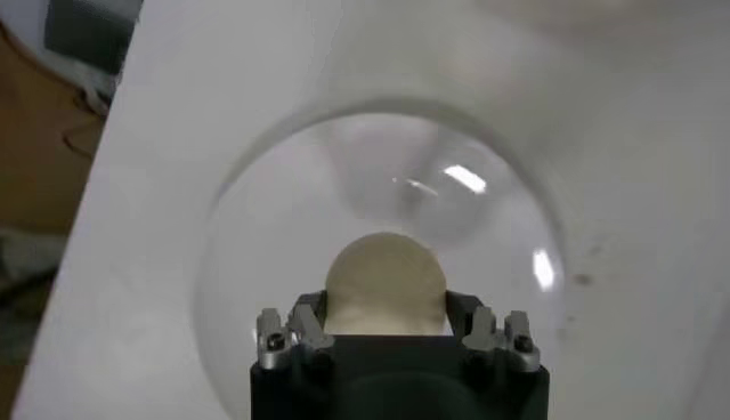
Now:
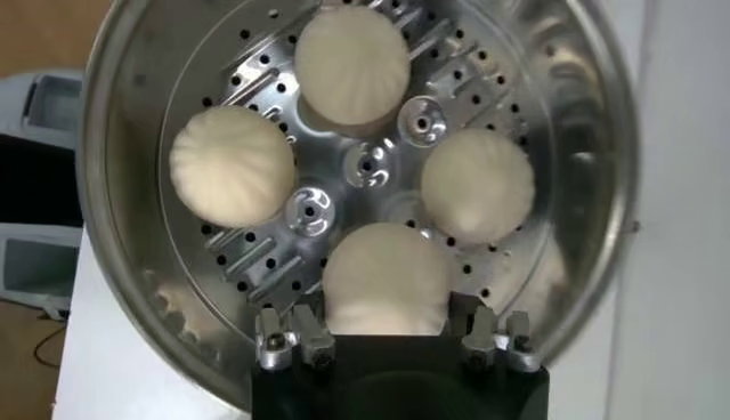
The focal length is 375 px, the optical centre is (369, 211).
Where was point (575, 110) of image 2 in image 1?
out of view
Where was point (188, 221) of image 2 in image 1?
out of view
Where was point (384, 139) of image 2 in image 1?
out of view
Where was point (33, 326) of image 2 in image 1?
[63, 115]
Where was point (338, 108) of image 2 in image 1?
out of view
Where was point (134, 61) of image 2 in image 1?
out of view
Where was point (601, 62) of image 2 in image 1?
out of view
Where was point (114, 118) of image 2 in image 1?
out of view
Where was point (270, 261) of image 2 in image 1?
out of view
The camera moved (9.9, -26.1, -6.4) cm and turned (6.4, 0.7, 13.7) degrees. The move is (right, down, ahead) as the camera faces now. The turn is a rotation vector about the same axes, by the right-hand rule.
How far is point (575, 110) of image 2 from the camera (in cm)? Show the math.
Match in image 1: out of view, so can't triangulate
Depth by eye ≈ 23.4 cm
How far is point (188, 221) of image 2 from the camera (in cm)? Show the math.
Match in image 1: out of view, so can't triangulate
Depth by eye ≈ 25.3 cm
